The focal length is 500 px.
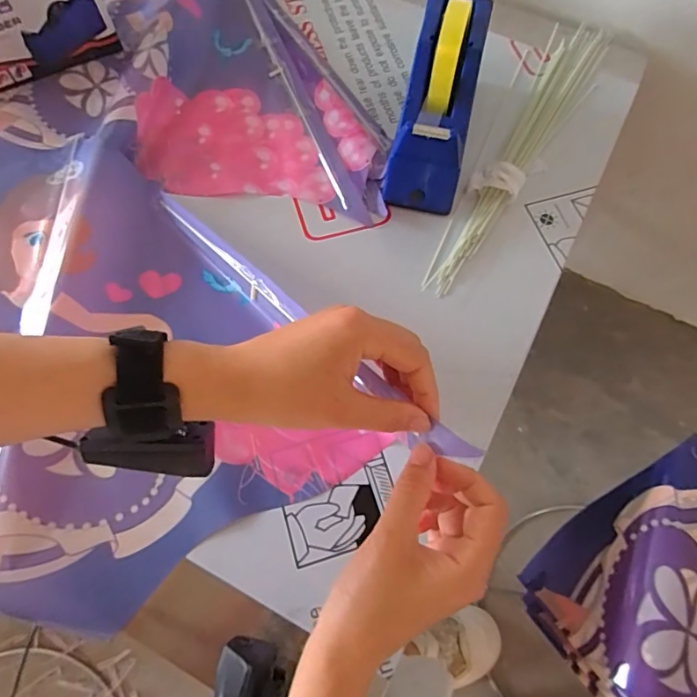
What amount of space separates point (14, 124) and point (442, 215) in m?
0.477

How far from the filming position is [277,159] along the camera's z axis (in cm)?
53.2

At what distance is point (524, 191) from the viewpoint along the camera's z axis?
0.521m

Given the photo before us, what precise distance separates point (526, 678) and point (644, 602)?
43.4 cm

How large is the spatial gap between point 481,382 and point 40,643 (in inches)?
30.77

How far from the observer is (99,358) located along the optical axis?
0.777 feet

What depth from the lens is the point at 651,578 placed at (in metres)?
0.414

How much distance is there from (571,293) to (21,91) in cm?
93.7

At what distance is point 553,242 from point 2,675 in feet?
3.146

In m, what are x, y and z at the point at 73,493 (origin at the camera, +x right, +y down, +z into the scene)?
(-0.219, 0.115, 0.396)

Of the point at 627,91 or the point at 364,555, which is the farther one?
the point at 627,91

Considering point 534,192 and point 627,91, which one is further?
point 627,91

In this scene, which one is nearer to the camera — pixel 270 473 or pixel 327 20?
pixel 270 473

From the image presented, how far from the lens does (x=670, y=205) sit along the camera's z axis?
78.6cm

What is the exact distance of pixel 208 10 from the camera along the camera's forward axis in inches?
23.49

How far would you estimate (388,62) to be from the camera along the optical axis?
592 millimetres

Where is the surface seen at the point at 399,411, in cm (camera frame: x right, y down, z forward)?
(2.8, 3.5, 27.9)

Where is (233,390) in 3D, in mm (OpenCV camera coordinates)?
(-59, 21, 255)

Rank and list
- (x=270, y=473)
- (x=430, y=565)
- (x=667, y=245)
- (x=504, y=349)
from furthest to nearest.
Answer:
(x=667, y=245) > (x=504, y=349) > (x=270, y=473) > (x=430, y=565)

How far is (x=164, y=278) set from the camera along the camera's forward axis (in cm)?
48.0

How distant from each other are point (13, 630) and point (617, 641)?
0.836 meters

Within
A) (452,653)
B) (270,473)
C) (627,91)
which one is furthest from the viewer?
(452,653)

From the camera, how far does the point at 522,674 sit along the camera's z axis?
740 millimetres
